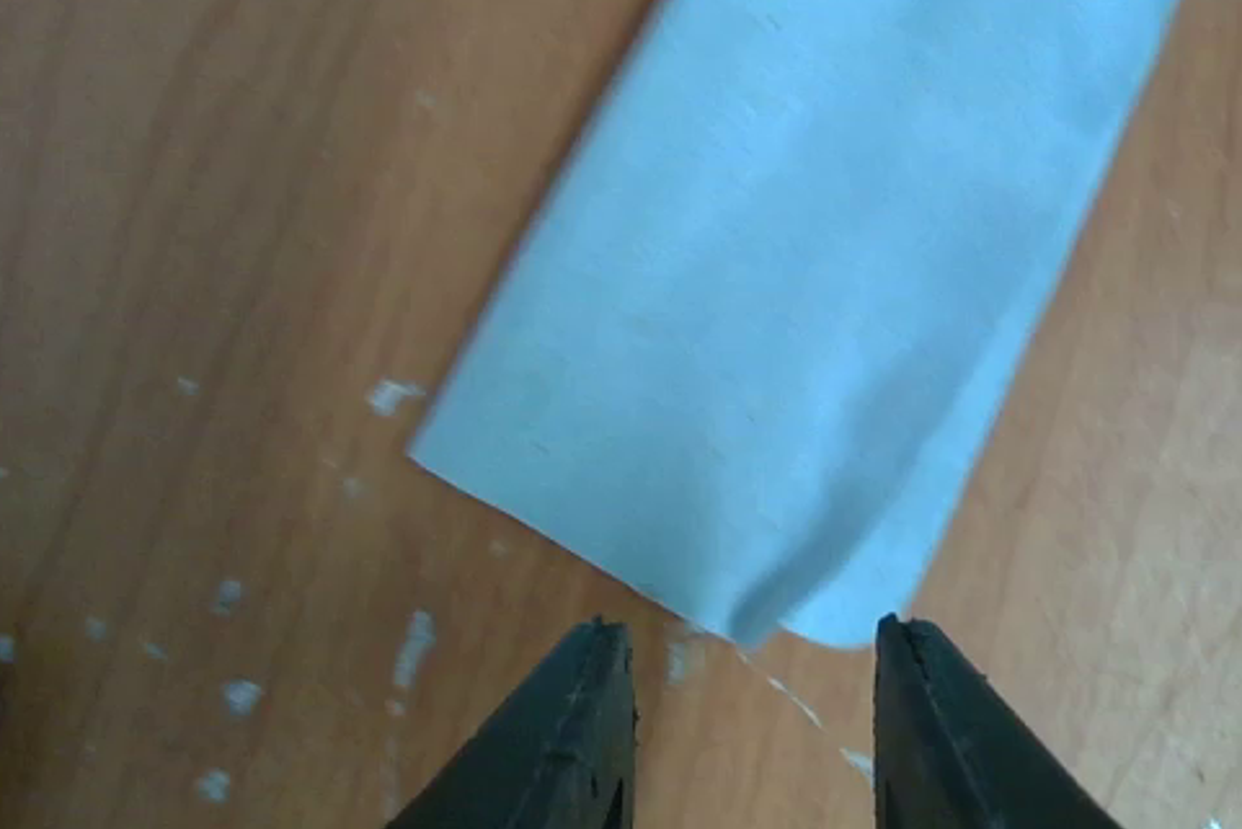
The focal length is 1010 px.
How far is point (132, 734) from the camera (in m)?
0.14
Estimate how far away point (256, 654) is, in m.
0.14
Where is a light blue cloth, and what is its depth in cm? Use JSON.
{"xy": [732, 375], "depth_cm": 14.0}
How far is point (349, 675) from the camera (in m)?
0.14
